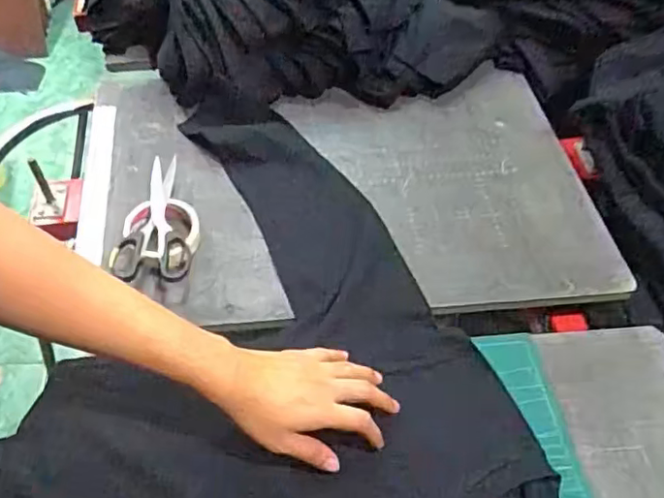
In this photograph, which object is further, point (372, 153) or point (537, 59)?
point (537, 59)

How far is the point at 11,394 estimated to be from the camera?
150.4cm

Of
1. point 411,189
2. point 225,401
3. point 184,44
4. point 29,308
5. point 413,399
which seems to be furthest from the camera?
point 184,44

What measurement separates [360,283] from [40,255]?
0.389m

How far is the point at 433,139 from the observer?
84.4 cm

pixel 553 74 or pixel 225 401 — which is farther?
pixel 553 74

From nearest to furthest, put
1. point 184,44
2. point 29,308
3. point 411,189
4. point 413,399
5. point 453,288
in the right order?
point 29,308
point 413,399
point 453,288
point 411,189
point 184,44

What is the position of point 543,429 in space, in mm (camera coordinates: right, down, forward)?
(200, 174, 605)

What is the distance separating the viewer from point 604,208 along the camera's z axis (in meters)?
0.853

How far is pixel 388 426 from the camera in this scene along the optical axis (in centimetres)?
58.6

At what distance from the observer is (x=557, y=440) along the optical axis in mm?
601

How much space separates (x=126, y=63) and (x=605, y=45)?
29.02 inches

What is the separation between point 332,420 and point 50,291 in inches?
10.20

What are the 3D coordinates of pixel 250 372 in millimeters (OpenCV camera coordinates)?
(-70, 105, 498)

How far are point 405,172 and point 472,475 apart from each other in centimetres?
39.6

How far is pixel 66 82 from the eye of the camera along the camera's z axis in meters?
2.410

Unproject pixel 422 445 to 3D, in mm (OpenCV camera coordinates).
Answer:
(83, 186, 578)

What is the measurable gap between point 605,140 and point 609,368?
13.88 inches

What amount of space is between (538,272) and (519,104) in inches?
11.41

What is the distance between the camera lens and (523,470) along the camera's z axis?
1.855 ft

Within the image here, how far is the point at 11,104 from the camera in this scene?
2173 mm

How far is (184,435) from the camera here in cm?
57.6

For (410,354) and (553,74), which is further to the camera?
(553,74)
